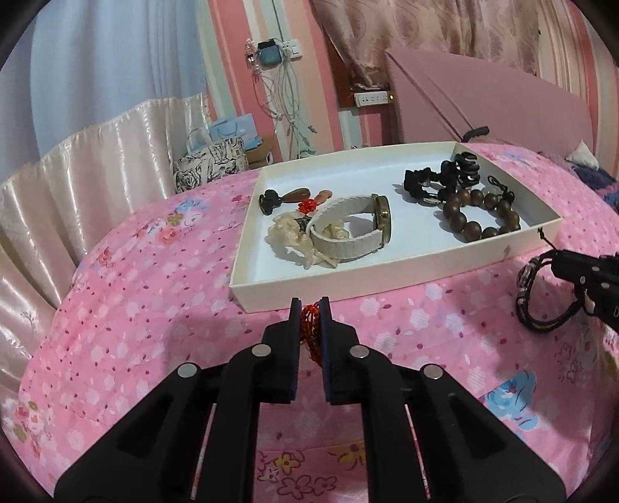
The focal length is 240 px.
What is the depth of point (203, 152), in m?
0.619
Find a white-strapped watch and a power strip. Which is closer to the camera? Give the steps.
White-strapped watch: at (377, 205), depth ≈ 19.4 cm
Power strip: at (370, 98), depth ≈ 85.2 cm
Compare the depths: 19.4 < 85.2
Answer: white-strapped watch
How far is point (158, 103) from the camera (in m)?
0.441
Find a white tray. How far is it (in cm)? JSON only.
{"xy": [252, 285], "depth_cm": 16.0}
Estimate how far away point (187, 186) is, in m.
0.637
